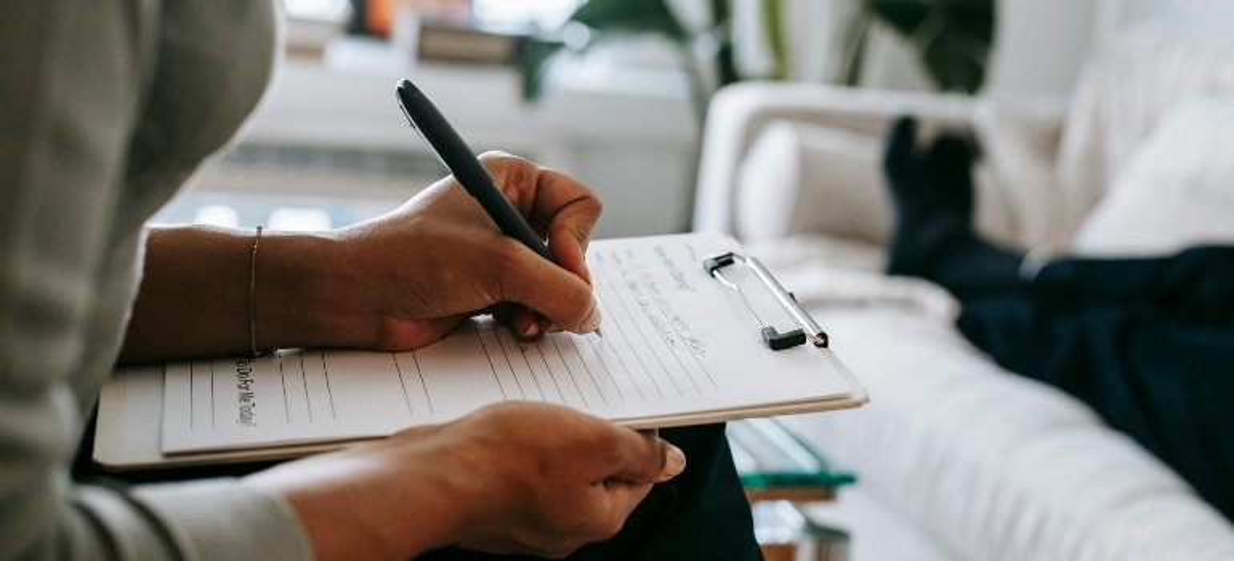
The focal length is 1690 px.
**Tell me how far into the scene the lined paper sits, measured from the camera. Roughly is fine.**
67 cm

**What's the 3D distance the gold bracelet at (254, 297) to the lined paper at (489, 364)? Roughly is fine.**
10 cm

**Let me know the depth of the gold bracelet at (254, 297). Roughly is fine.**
68 cm

